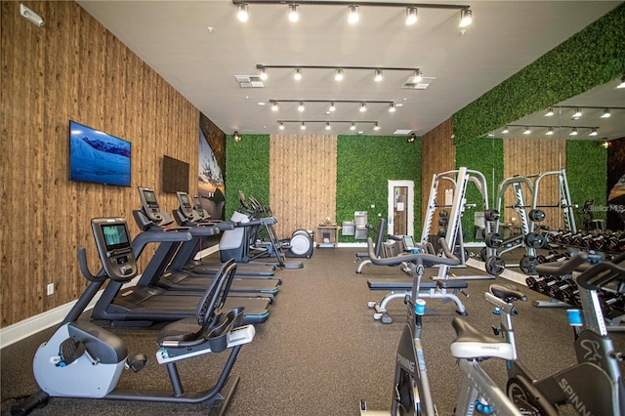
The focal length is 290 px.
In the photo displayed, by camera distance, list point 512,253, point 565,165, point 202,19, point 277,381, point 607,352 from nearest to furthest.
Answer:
1. point 607,352
2. point 277,381
3. point 202,19
4. point 565,165
5. point 512,253

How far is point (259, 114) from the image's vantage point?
25.0ft

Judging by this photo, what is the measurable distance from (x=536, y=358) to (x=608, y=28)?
4034 mm

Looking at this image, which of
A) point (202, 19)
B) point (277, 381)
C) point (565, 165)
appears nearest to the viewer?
point (277, 381)

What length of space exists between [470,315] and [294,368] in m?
2.41

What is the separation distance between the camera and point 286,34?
4.07m

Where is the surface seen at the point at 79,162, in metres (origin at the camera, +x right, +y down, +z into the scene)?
(-2.82, -0.55, 3.55)

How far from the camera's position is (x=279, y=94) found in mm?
6219

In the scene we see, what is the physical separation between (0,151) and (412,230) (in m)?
9.58

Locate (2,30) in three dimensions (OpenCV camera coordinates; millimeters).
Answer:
(-2838, -1622, 2689)

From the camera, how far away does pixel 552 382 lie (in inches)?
60.0

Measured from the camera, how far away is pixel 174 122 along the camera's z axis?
19.8ft

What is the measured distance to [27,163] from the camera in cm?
296

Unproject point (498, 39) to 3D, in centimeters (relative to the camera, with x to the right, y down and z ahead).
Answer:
(261, -236, 412)

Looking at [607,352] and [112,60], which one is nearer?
[607,352]

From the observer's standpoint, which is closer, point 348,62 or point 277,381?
point 277,381

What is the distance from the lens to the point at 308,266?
663 cm

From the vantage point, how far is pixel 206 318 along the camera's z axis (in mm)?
1749

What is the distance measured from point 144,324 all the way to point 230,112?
224 inches

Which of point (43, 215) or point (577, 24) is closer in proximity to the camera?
point (43, 215)

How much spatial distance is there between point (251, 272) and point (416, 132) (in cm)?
702

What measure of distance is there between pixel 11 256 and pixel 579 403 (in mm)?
4366

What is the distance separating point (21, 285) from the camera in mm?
2895
